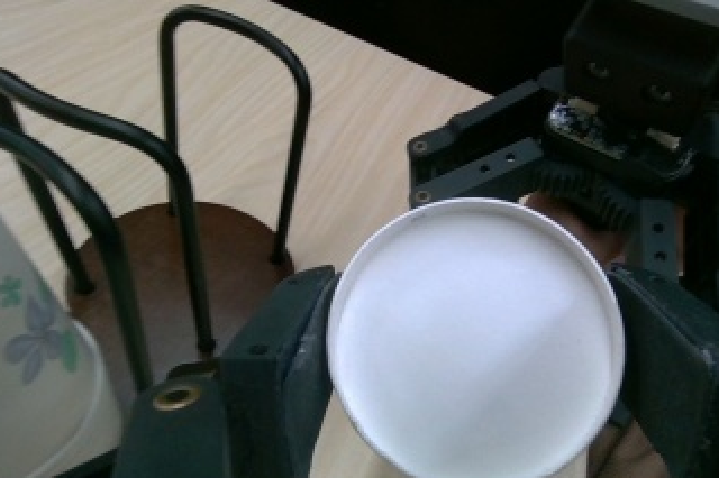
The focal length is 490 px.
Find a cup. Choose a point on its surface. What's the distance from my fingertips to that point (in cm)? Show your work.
Where the fingertips would meet: pixel (466, 302), depth ≈ 11.4 cm
Cup: pixel (475, 335), depth ≈ 8.4 cm
Forward = object depth − fingertip depth = 8.4 − 11.4 = -3.0 cm
Right of the fingertips ≈ -0.1 cm
Down from the fingertips ≈ 0.4 cm
Distance = √(forward² + right² + down²) = √((-3.0)² + (-0.1)² + 0.4²) = 3.0 cm
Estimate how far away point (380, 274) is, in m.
0.088
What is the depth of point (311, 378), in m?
0.082
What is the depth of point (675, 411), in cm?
7.5
